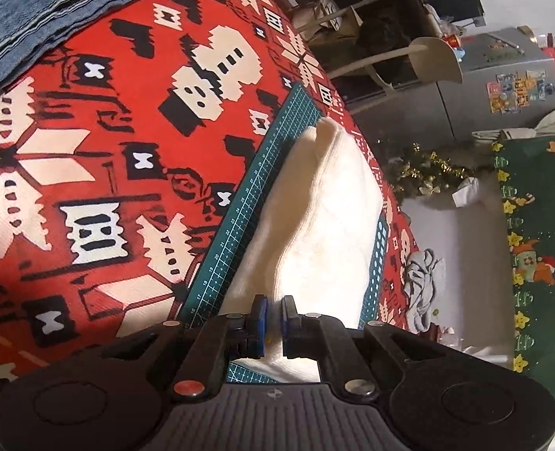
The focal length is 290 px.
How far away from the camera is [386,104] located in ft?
5.102

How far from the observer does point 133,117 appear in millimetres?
153

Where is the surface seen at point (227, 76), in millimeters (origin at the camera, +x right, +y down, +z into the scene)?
(-42, -129, 223)

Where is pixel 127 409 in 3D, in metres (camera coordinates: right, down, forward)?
(-0.032, 0.038, 0.046)

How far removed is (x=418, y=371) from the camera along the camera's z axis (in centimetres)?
6.0

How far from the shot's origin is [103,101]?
5.38 inches

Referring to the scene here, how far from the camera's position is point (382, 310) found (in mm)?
425

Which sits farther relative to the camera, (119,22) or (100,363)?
(119,22)

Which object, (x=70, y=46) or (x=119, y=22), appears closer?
(x=70, y=46)

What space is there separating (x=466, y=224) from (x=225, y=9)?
1.566 m

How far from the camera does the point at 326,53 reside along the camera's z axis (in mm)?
1280

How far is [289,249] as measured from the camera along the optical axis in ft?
0.573

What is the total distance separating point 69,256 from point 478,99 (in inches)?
73.68

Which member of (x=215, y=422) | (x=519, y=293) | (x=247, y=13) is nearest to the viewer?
(x=215, y=422)

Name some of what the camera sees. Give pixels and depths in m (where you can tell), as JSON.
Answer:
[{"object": "fridge", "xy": [510, 81]}, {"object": "white garment", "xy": [323, 217], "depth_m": 0.197}, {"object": "mat", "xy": [261, 182], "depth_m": 0.237}, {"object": "red patterned cloth", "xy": [81, 182], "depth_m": 0.126}]

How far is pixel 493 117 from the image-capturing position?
129.7cm

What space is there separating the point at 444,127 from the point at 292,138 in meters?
1.712

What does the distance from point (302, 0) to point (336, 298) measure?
192.0cm
